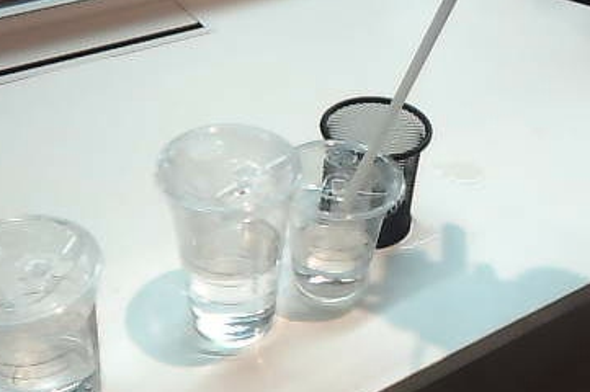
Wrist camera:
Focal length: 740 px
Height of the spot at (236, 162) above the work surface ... 0.15 m
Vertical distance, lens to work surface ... 0.43 m
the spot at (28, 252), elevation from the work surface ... 0.12 m
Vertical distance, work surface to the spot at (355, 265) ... 0.05 m
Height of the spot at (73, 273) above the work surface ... 0.12 m
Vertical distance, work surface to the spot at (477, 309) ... 0.00 m
